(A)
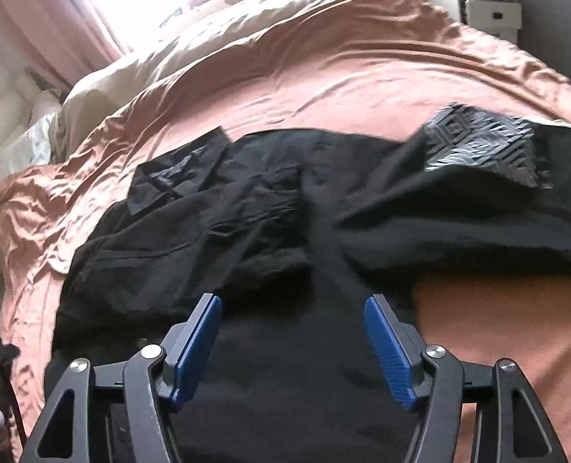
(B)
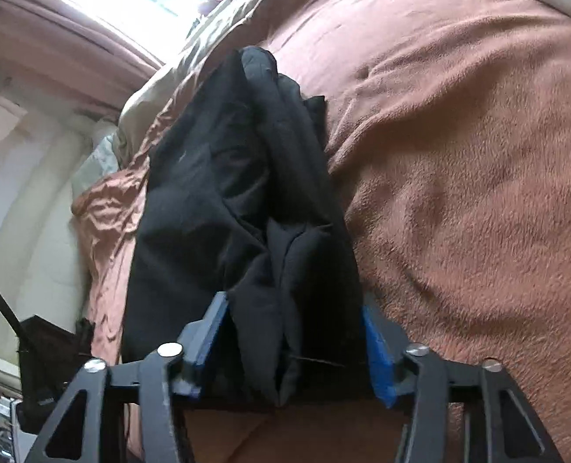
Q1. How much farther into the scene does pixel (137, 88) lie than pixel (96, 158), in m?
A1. Roughly 0.211 metres.

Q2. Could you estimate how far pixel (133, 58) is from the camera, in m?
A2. About 1.185 metres from the camera.

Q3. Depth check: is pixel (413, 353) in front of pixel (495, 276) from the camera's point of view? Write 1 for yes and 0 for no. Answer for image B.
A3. 1

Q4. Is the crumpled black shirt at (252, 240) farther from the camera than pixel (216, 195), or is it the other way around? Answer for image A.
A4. Pixel (216, 195) is more distant.

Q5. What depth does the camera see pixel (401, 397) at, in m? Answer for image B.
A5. Estimated at 0.063 metres.

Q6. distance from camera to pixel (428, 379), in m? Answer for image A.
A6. The camera is 0.063 metres from pixel (428, 379).

